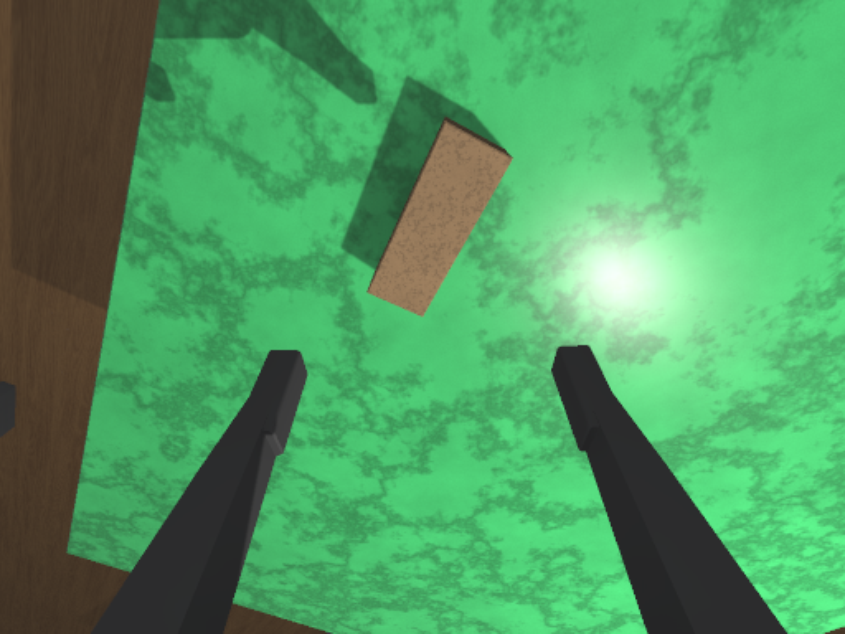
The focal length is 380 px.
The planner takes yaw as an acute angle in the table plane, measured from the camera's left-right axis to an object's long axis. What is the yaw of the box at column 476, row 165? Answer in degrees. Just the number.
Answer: 64
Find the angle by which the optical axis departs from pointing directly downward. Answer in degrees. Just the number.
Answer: 31
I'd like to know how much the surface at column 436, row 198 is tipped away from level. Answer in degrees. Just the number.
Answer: 0
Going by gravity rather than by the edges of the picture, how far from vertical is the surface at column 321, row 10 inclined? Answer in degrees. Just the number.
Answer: 90
